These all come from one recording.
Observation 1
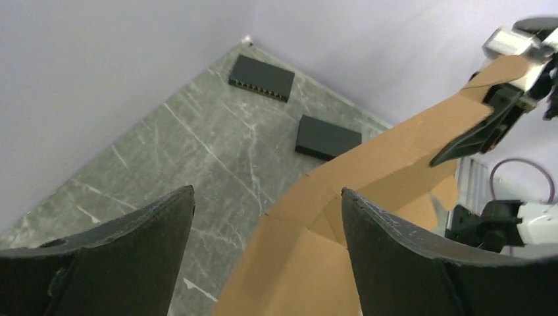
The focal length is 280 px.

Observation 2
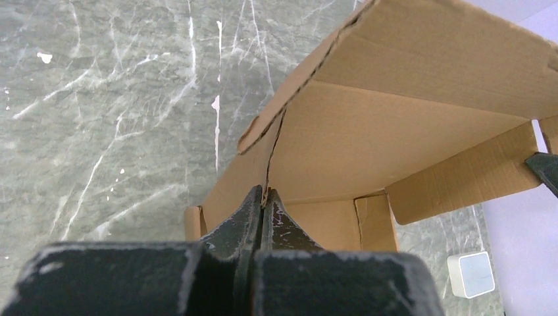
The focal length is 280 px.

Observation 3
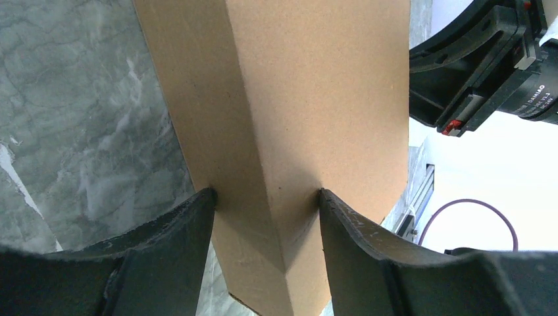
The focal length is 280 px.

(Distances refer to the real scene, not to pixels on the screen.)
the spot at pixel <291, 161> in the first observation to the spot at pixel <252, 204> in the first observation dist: 143 mm
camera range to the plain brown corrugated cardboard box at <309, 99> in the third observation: 131 mm
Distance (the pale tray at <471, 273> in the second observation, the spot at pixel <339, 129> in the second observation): 507 mm
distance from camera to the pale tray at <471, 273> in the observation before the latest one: 512 mm
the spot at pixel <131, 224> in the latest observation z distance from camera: 134 mm
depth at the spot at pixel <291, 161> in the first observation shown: 648 mm
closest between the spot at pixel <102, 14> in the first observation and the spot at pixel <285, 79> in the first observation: the spot at pixel <102, 14> in the first observation
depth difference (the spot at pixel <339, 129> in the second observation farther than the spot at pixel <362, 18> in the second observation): 86 mm
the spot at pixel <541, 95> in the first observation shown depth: 363 mm
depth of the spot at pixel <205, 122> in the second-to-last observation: 350 mm
